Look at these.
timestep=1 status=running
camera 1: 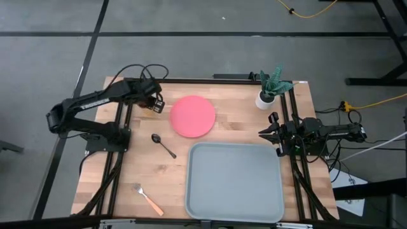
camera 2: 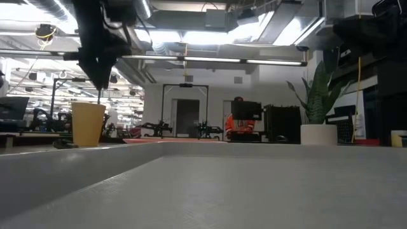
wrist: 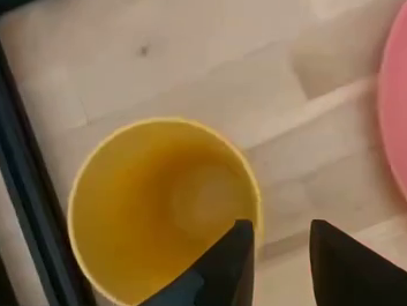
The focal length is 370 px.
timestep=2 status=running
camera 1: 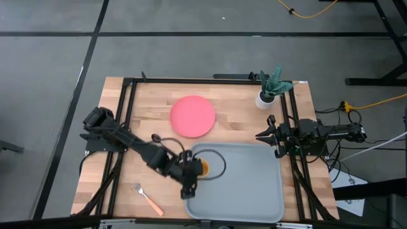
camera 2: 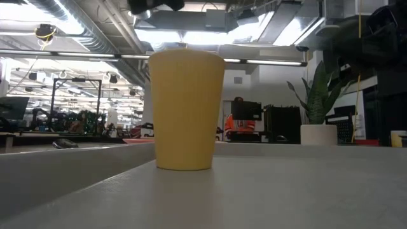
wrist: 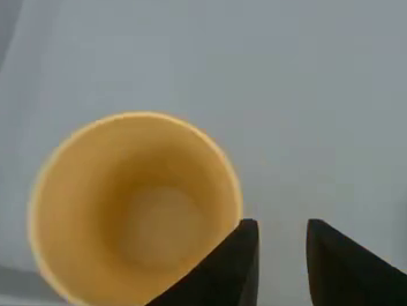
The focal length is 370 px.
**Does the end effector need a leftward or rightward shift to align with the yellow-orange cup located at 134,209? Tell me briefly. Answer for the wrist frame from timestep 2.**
Left, judging by the image.

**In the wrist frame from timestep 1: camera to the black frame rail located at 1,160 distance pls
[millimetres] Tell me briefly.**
The depth is 237 millimeters.

